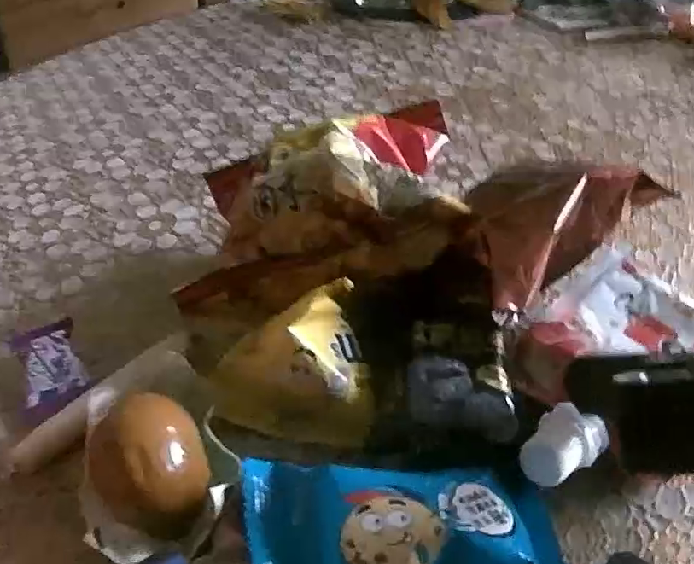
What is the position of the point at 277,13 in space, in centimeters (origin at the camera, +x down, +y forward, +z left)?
(-24.2, 53.2, 6.4)

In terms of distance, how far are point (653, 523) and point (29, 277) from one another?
0.283 metres

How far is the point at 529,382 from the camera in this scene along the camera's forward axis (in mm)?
199

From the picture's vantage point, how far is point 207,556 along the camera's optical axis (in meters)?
0.167

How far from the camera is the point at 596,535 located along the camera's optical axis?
0.178 meters

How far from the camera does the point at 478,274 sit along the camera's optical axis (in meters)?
0.208

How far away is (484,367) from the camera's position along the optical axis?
19.8 centimetres

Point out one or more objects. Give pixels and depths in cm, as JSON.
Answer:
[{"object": "blue cookie bag", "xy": [405, 562], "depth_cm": 14.0}]

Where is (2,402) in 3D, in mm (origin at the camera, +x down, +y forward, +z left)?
(41, 225, 138)

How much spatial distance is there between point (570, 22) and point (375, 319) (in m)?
0.446

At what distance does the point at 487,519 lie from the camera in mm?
153

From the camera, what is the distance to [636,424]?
128mm

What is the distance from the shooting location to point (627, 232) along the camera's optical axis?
0.297m

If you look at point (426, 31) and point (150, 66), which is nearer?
point (150, 66)

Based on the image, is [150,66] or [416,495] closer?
[416,495]

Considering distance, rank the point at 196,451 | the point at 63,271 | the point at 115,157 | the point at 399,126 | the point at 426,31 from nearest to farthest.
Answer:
1. the point at 196,451
2. the point at 399,126
3. the point at 63,271
4. the point at 115,157
5. the point at 426,31

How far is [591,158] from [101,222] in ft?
0.888

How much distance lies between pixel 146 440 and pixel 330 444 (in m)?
0.060
